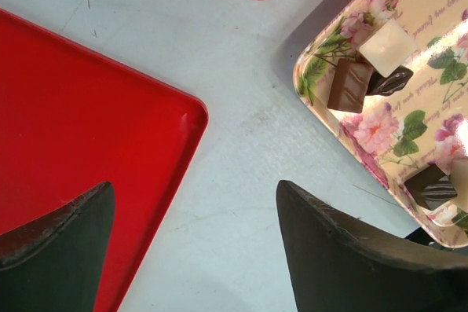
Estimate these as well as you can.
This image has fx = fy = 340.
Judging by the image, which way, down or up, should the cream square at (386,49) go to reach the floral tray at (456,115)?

down

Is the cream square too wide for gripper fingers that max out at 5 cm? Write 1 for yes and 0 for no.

0

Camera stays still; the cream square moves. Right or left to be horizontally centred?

left

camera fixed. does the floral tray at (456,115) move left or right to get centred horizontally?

left

